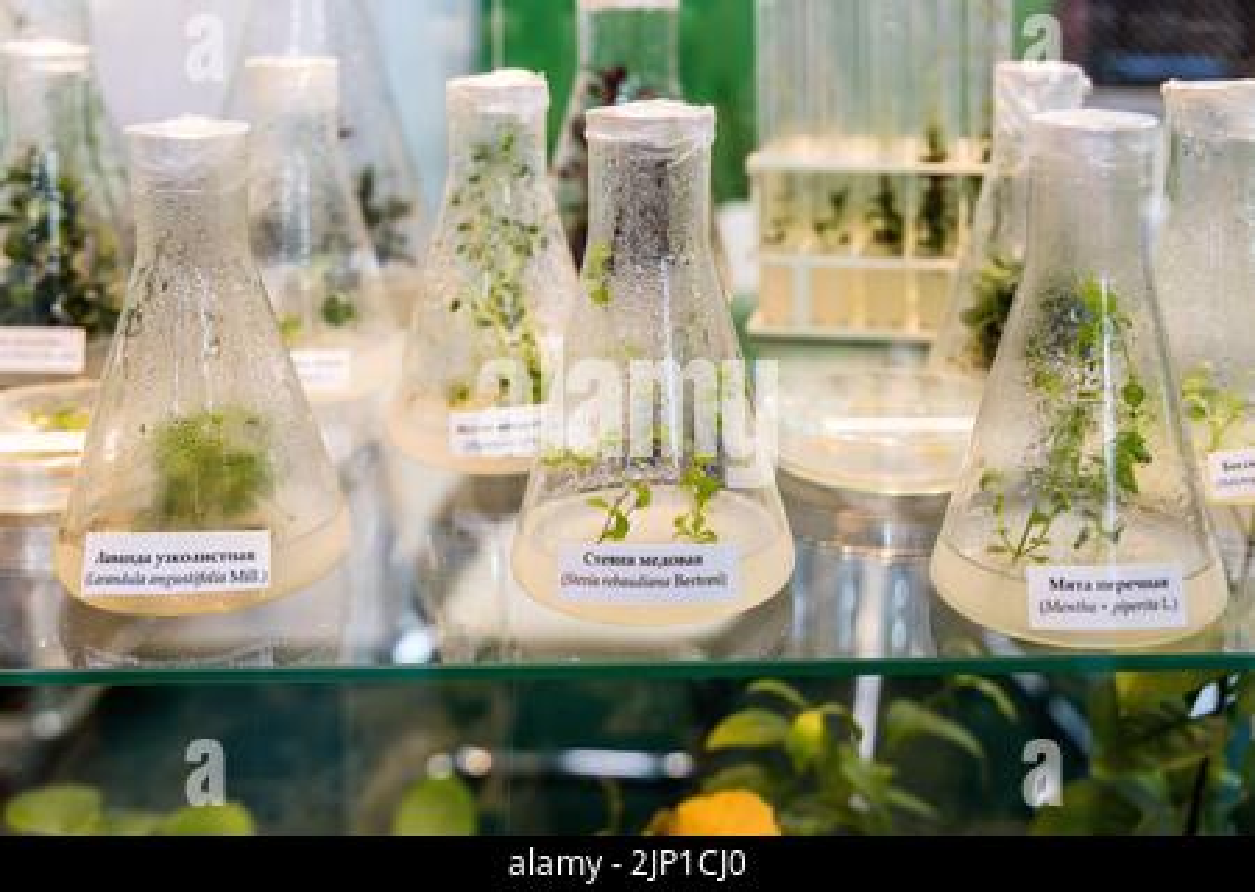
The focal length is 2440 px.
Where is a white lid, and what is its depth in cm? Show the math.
Pixel: (653, 124)
Edges: (587, 124), (712, 124)
Span in the image = 712 - 587 = 125 px
Real span: about 3.5 cm
Distance from the camera = focal length * real span / span in the image = 2440 * 3.5 / 125 = 68.3 cm
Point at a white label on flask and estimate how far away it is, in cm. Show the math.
Pixel: (177, 564)
Edges: (85, 567), (269, 558)
Span in the image = sqrt((269 - 85)^2 + (567 - 558)^2) = 184 px
Real span: about 5.3 cm
Distance from the camera = focal length * real span / span in the image = 2440 * 5.3 / 184 = 70.3 cm
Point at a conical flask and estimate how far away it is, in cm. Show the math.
Pixel: (1083, 422)
Edges: (1077, 645), (1089, 110)
Span in the image = sqrt((1089 - 1077)^2 + (645 - 110)^2) = 535 px
Real span: about 15.2 cm
Distance from the camera = focal length * real span / span in the image = 2440 * 15.2 / 535 = 69.3 cm
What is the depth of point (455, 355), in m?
0.80
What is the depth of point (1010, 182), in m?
0.84
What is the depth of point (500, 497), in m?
0.78
